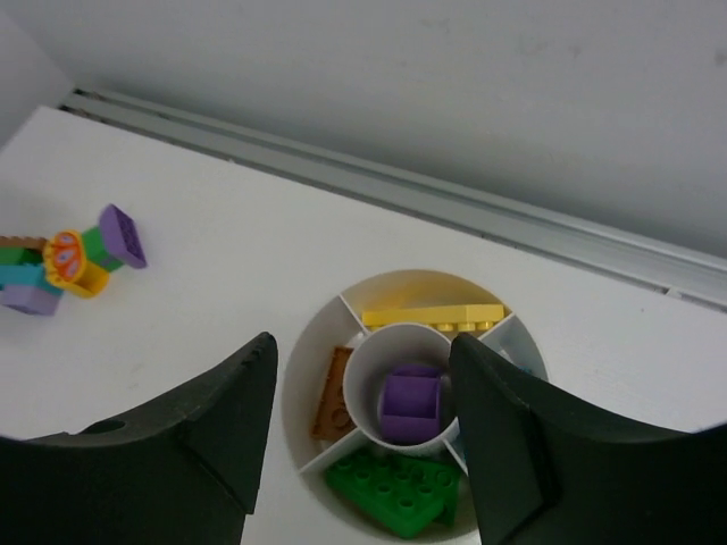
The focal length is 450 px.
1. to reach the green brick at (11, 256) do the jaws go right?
no
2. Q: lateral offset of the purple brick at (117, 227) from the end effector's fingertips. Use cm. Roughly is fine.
left: 23
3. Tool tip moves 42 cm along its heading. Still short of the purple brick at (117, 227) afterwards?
no
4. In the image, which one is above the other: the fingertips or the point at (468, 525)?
the fingertips
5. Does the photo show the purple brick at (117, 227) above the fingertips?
yes
